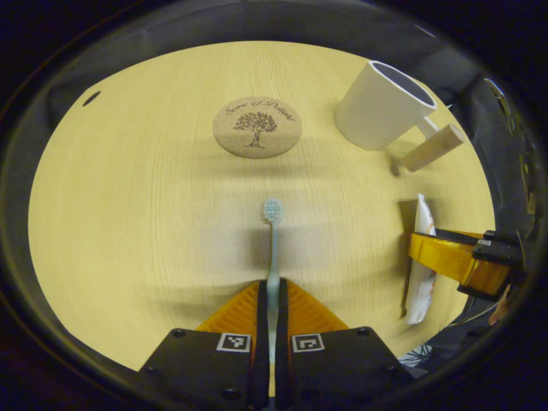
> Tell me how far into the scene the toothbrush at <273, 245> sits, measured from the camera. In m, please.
0.156
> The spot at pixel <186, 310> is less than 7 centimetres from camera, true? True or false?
false
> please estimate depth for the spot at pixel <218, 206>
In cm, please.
16.6
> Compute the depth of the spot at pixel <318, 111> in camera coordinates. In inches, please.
8.1
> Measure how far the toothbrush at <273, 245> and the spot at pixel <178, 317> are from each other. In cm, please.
13.5
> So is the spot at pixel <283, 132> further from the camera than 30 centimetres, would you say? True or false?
false
